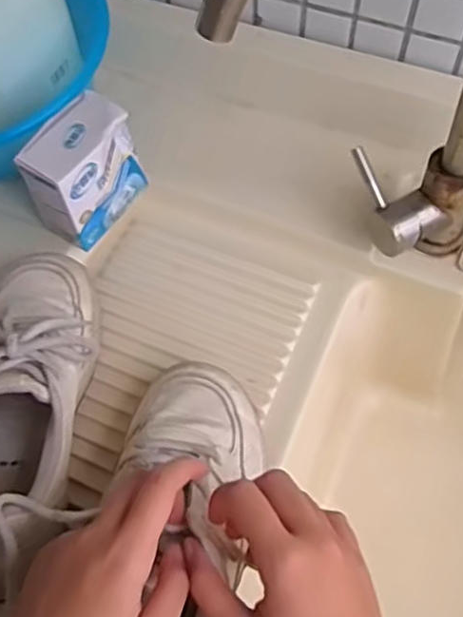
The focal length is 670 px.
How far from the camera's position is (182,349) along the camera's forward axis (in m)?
0.565

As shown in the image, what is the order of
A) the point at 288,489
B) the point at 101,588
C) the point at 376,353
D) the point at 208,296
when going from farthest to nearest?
1. the point at 376,353
2. the point at 208,296
3. the point at 288,489
4. the point at 101,588

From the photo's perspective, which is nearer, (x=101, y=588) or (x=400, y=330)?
(x=101, y=588)

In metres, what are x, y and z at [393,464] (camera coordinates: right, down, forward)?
(0.163, 0.156, 0.701)

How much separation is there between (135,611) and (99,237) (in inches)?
13.60

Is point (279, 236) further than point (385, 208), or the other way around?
point (279, 236)

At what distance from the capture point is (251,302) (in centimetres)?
59.3

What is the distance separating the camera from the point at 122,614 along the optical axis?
0.319m

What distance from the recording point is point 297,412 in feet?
1.768

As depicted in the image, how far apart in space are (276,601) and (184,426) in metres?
0.151

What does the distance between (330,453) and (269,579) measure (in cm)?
36.7

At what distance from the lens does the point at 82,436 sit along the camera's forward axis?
1.693 ft

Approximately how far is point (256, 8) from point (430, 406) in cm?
44.4

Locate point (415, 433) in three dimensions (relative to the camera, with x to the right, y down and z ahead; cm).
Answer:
(18.9, 12.6, 71.2)

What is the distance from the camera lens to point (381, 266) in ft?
1.922

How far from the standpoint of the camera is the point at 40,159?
1.689ft

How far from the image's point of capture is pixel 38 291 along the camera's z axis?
1.671 feet

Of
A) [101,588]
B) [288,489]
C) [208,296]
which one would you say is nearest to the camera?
[101,588]

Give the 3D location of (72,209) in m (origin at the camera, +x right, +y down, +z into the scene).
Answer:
(-0.129, -0.081, 0.531)

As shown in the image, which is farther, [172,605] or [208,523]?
[208,523]

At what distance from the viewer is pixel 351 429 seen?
0.702m

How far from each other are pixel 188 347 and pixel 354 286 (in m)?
0.156

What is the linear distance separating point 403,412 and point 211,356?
0.257m
